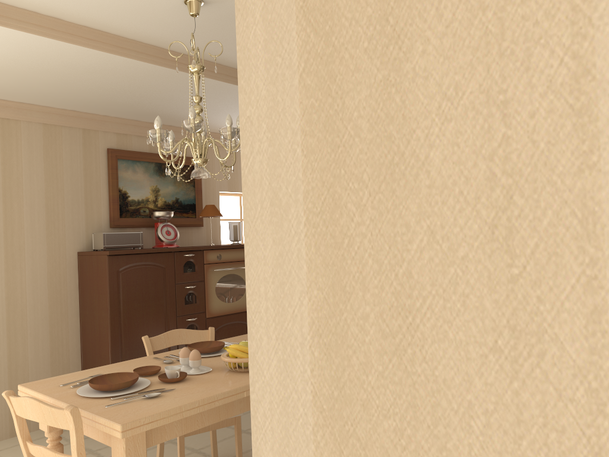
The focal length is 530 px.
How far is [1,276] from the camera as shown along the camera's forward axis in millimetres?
3886

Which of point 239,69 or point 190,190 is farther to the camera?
point 190,190

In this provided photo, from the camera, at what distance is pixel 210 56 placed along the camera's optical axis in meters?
3.47

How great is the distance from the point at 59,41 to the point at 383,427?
3.12m

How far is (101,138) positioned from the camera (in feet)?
14.8

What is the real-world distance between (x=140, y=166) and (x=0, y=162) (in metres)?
1.16

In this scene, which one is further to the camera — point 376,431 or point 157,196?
point 157,196

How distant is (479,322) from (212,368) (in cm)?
246

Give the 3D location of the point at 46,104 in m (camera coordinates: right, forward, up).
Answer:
(-2.00, 4.08, 0.96)

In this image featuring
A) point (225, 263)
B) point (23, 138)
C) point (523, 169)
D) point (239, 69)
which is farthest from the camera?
point (225, 263)

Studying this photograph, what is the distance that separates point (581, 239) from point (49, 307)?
450 centimetres

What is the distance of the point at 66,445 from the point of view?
370 centimetres

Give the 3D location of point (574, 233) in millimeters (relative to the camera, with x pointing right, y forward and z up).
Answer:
(105, 206, -2)

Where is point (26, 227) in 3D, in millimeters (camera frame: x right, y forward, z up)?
(-2126, 4033, 7)

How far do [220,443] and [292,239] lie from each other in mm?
3682

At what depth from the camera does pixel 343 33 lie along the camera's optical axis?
0.28 meters

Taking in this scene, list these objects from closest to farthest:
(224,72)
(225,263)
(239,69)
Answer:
(239,69), (224,72), (225,263)

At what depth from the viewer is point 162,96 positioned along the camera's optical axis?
400 cm

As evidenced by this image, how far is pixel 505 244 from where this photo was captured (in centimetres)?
22

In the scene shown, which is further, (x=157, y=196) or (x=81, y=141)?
(x=157, y=196)

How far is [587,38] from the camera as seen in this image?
20cm

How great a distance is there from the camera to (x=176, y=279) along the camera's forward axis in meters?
4.46

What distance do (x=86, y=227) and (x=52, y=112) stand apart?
956 mm
